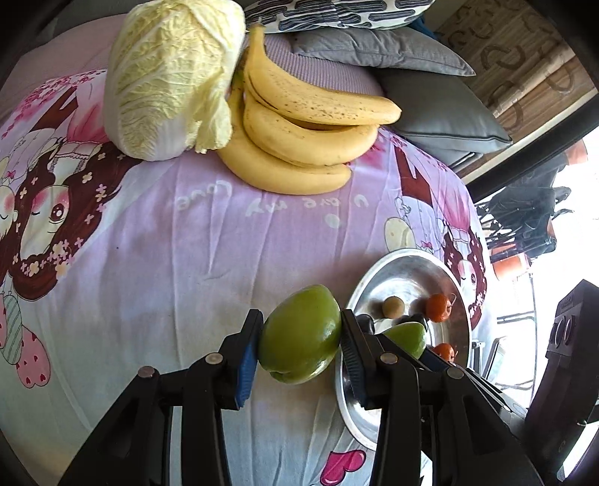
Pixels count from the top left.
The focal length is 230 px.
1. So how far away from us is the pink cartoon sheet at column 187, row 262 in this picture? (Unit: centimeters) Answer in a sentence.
I'd say 18.0cm.
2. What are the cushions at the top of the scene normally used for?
They are normally used to support a person comfortably while sitting or lying down.
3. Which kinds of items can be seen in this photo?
Cabbage, bananas, green fruit, small tomato-like fruits, a metal bowl, cushions, a printed sheet and a gripper.
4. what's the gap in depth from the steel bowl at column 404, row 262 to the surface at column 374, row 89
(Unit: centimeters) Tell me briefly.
About 16.2cm further away.
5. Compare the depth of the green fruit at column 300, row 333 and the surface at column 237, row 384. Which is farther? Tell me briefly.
Farther: the green fruit at column 300, row 333
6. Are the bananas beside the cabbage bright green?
No, the bananas beside the cabbage are yellow.
